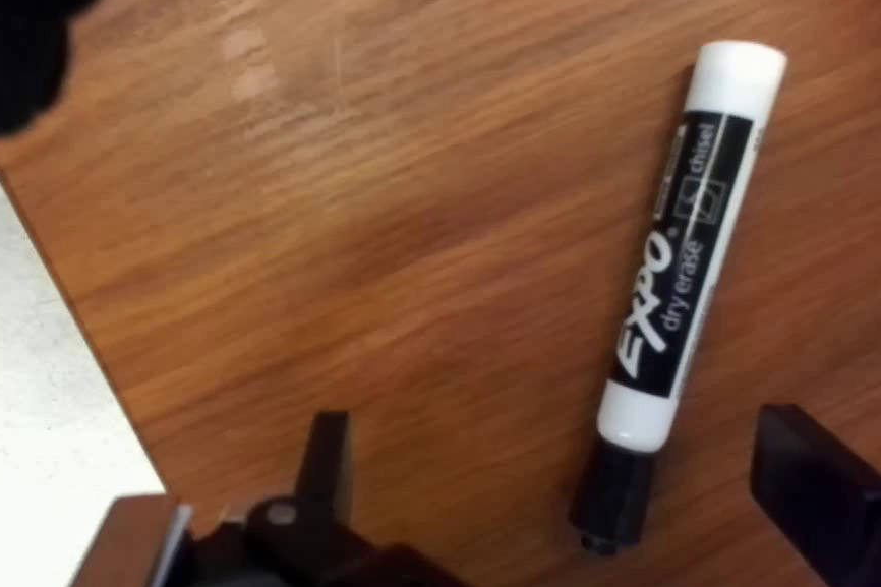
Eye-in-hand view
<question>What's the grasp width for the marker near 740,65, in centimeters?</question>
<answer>1.8</answer>
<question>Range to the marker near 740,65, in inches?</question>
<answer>6.5</answer>
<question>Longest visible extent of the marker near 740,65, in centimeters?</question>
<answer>12.6</answer>
